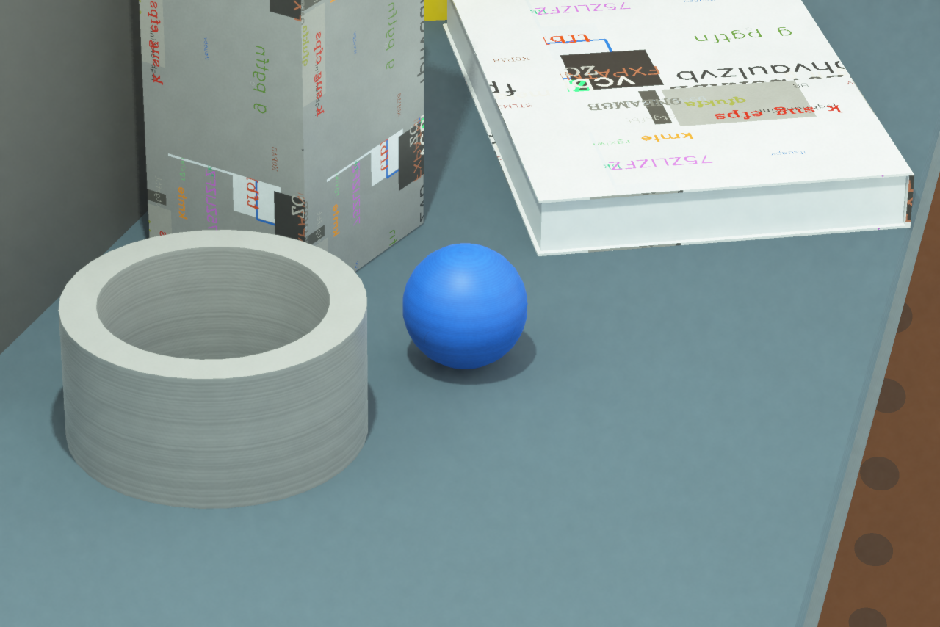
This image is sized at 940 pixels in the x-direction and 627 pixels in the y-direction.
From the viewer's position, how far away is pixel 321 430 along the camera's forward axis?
42.44 inches

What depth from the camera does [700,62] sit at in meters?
1.319

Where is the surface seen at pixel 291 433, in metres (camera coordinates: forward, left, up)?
(1.070, 0.057, -0.038)

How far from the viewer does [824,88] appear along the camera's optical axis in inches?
51.12

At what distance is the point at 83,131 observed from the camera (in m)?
1.189

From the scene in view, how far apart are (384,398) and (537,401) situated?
0.170 feet

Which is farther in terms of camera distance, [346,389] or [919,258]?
[919,258]

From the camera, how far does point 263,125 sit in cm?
116.4

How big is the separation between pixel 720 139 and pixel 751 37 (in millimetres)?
94

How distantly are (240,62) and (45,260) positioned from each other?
0.327 feet

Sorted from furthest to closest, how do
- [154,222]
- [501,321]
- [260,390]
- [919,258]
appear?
[919,258] → [154,222] → [501,321] → [260,390]

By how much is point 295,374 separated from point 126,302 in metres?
0.087

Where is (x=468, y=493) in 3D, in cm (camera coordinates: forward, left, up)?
(108.3, 0.0, -5.8)

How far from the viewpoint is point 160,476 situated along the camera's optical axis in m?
1.071

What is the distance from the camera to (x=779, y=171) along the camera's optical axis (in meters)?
1.236

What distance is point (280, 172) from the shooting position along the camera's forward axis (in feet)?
3.836
